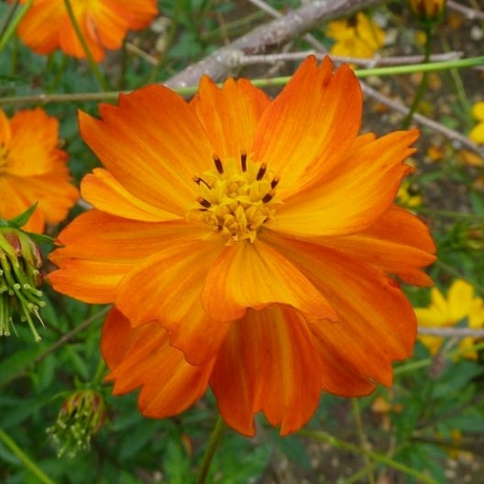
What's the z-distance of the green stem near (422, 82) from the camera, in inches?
About 12.1 in.

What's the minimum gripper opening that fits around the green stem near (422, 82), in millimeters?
About 2 mm.

